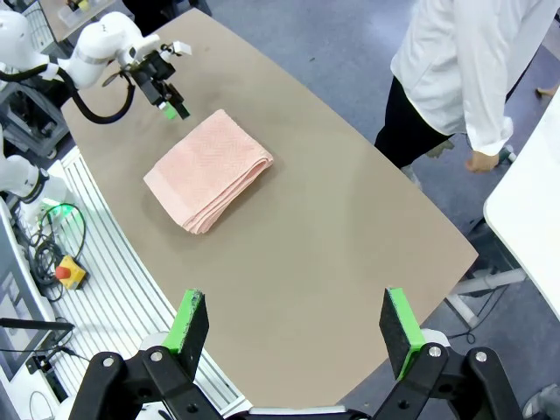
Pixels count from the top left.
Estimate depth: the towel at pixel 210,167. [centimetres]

~67.6 centimetres.

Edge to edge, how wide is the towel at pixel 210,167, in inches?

~9.7 inches.

